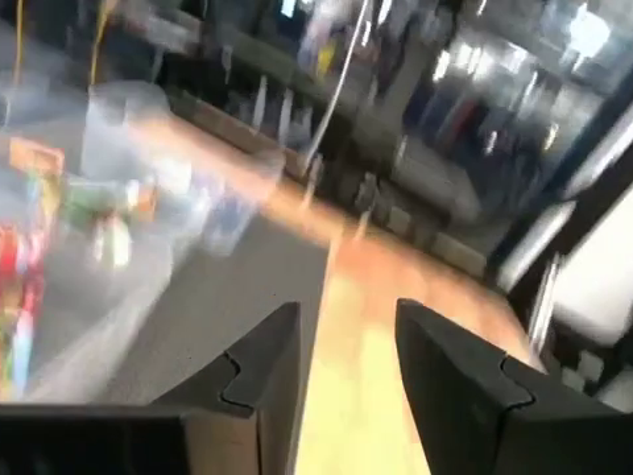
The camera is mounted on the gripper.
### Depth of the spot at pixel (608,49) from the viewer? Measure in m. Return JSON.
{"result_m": 2.83}

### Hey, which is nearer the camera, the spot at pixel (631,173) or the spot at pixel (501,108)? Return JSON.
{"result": "spot at pixel (631,173)"}

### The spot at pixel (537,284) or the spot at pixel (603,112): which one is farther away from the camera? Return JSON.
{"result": "spot at pixel (603,112)"}

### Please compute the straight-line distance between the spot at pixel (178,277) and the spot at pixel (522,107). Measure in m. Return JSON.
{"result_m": 3.53}

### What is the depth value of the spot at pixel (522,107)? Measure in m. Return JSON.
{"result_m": 3.30}

